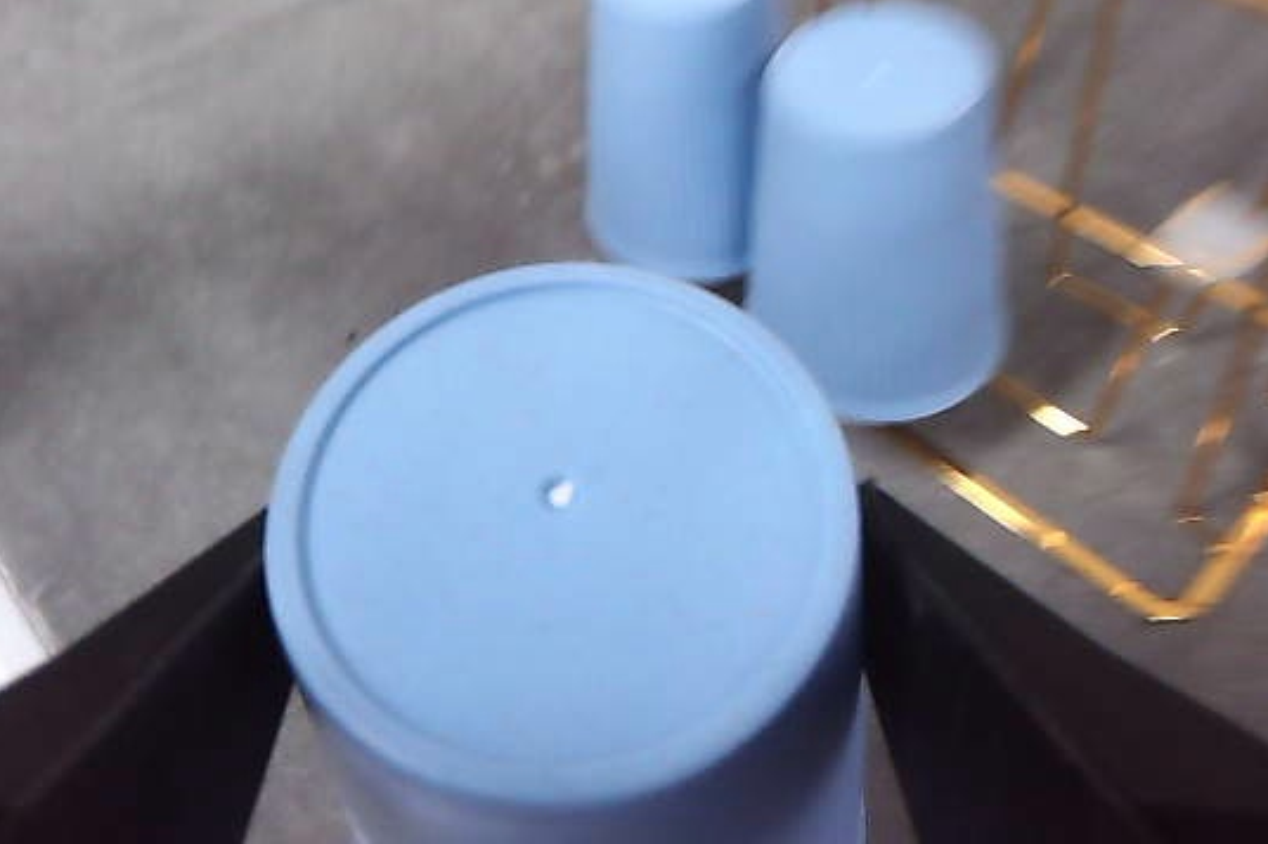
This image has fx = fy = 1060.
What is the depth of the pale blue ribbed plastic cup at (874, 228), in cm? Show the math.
Physical size ≈ 12.4 cm
Opposite edges: (866, 4), (881, 422)
Size in pixels = √((881 - 866)² + (422 - 4)²) = 418 px
Depth = focal length · physical size / size in pixels = 1060 · 12.4 / 418 = 31.4 cm
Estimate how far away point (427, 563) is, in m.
0.09
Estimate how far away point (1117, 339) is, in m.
0.38
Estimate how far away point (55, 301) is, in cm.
48.4
